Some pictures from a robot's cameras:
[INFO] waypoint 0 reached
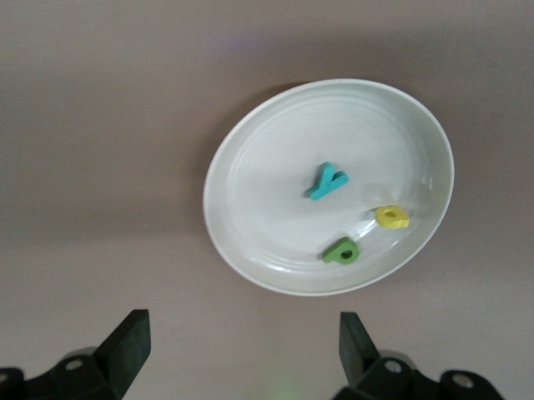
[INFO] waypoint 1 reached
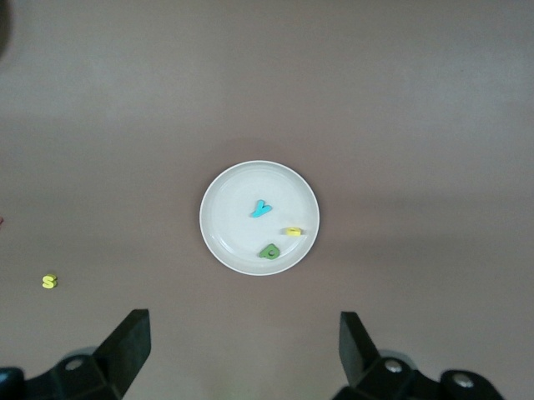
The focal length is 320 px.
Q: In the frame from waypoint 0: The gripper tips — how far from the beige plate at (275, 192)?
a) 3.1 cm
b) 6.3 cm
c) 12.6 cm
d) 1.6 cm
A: c
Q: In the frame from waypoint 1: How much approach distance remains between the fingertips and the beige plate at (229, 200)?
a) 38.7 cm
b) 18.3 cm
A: a
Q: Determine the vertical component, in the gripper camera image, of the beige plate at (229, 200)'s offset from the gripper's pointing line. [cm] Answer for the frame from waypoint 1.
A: 1.7 cm up
